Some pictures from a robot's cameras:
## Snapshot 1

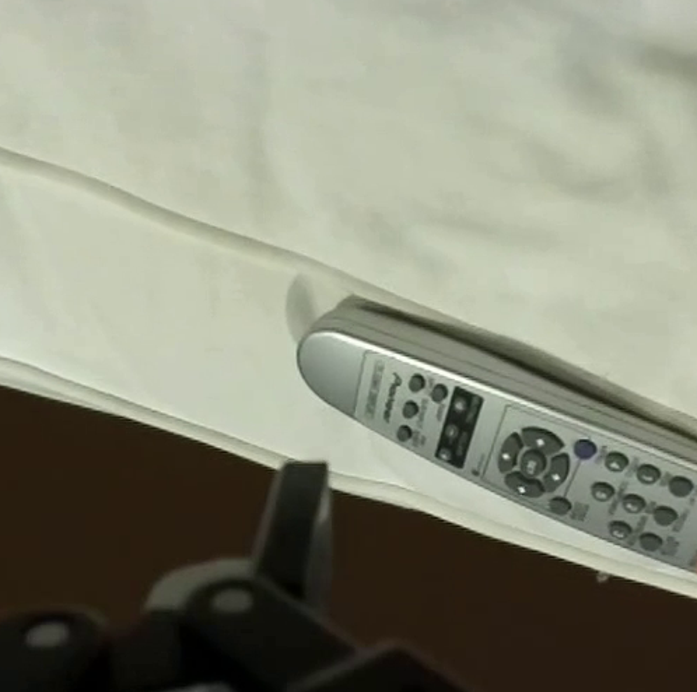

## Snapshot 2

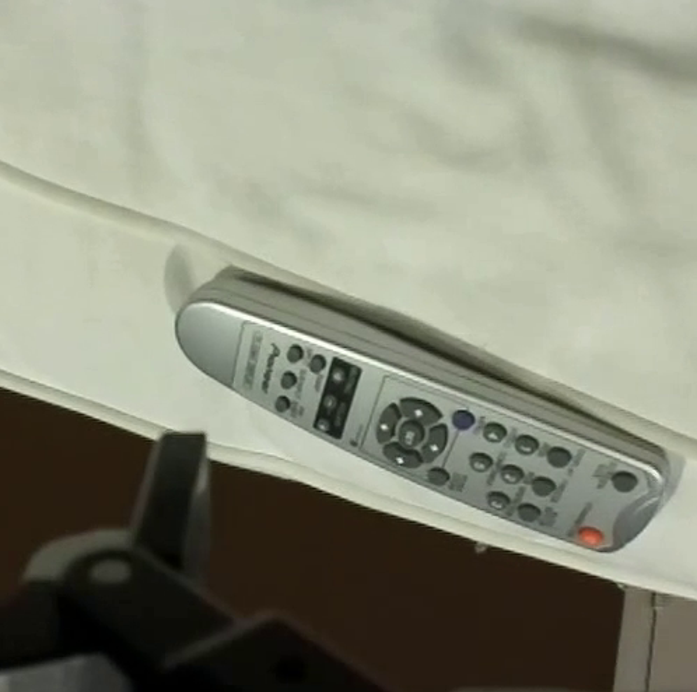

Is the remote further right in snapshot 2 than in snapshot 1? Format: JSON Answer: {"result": "no"}
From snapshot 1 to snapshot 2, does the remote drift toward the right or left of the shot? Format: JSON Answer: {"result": "left"}
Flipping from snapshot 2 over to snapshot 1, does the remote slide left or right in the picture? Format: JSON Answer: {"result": "right"}
